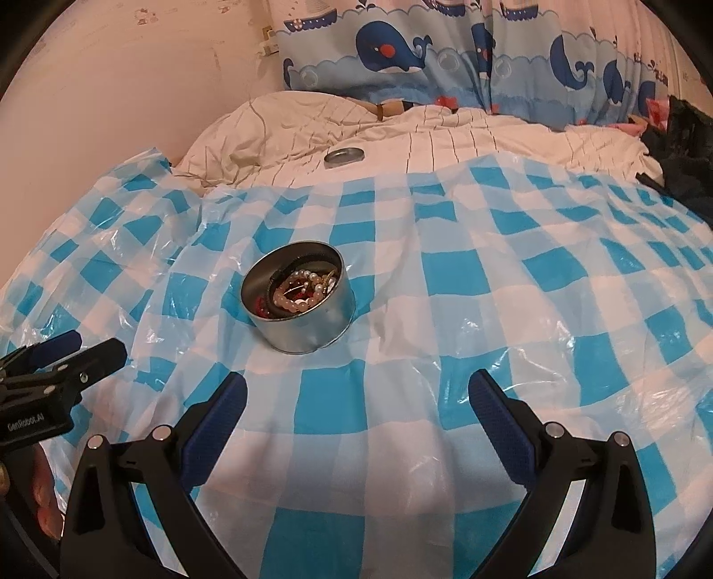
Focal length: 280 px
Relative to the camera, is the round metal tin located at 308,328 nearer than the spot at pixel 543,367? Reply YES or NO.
NO
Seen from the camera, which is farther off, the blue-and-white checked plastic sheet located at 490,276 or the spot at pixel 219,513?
From the camera's viewpoint, the farther of the blue-and-white checked plastic sheet located at 490,276 and the spot at pixel 219,513 is the blue-and-white checked plastic sheet located at 490,276.
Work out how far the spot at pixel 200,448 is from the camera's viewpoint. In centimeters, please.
From where the picture was taken, the spot at pixel 200,448 is about 6.4 cm away.
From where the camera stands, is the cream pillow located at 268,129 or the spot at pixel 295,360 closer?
Measured from the camera, the closer of the cream pillow located at 268,129 and the spot at pixel 295,360 is the spot at pixel 295,360.
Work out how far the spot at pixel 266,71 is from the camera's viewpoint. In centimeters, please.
In camera coordinates, the spot at pixel 266,71 has a depth of 79.7 cm.
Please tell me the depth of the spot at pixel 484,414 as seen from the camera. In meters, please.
The spot at pixel 484,414 is at a depth of 0.091 m.
